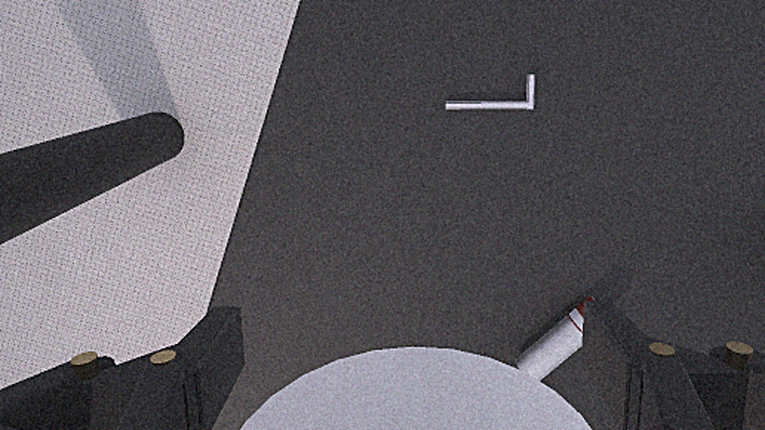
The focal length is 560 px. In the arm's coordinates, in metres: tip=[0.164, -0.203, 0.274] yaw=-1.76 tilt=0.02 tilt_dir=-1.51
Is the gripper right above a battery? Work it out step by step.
Battery: pixel (553, 346)
Spot straight below the gripper: (405, 150)
Offset right in the picture ≈ 0.098 m
Offset up in the picture ≈ -0.133 m
Picture right, in the arm's axes = (cos(yaw), sin(yaw)) = (cos(-1.76), sin(-1.76)) = (-0.188, -0.982)
Picture up, in the arm's axes = (-sin(yaw), cos(yaw)) = (0.982, -0.188)
Move = offset right × picture right + offset up × picture up = 0.098 × (-0.188, -0.982) + (-0.133) × (0.982, -0.188) = (-0.149, -0.071) m
New position = tip + move = (0.164, -0.203) + (-0.149, -0.071) = (0.015, -0.274) m
Distance to move = √((-0.149)² + (-0.071)²) = 0.165 m
Lined up (within 0.02 m)? 0.165 ≥ 0.02, so no
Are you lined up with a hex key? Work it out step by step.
Hex key: pixel (498, 104)
Spot straight below the gripper: (405, 150)
Offset right in the picture ≈ 0.060 m
Offset up in the picture ≈ 0.030 m
Picture right, in the arm's axes = (cos(yaw), sin(yaw)) = (cos(-1.76), sin(-1.76)) = (-0.188, -0.982)
Picture up, in the arm's axes = (-sin(yaw), cos(yaw)) = (0.982, -0.188)
Move = offset right × picture right + offset up × picture up = 0.060 × (-0.188, -0.982) + 0.030 × (0.982, -0.188) = (0.018, -0.065) m
New position = tip + move = (0.164, -0.203) + (0.018, -0.065) = (0.182, -0.268) m
Distance to move = √(0.018² + (-0.065)²) = 0.067 m
Lined up (within 0.02 m)? 0.067 ≥ 0.02, so no
